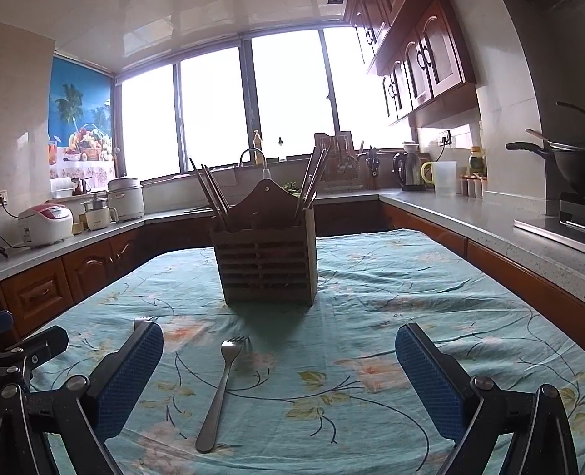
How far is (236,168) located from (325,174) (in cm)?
66.8

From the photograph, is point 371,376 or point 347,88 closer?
point 371,376

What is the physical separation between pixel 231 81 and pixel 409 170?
5.235 feet

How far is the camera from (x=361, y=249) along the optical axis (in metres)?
0.630

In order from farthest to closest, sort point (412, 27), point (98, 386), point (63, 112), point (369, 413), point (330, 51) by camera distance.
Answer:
point (330, 51) > point (63, 112) > point (412, 27) > point (369, 413) > point (98, 386)

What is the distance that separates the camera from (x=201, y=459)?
0.478 feet

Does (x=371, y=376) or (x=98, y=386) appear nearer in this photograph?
(x=98, y=386)

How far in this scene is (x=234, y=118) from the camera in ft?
6.940

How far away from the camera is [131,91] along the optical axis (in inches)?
81.86

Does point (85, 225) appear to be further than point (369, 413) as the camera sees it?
Yes

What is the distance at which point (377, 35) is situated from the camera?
4.272ft

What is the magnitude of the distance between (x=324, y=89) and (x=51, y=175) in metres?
2.167

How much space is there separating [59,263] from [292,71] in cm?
208.7

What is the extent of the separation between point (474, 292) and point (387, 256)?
23.4 centimetres

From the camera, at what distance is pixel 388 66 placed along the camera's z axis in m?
1.566

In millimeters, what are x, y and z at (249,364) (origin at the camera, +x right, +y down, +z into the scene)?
(-44, 132, 266)

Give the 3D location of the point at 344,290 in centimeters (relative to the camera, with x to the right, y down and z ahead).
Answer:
(8.2, 8.2, 42.4)

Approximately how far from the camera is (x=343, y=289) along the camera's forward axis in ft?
1.418

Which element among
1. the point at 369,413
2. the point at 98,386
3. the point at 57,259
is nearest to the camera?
the point at 98,386

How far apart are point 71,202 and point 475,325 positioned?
7.000 feet

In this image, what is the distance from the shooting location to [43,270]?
2.582ft

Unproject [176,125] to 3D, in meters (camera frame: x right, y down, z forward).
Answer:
(-0.984, -0.977, 2.131)

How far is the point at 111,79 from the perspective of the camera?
6.429 ft
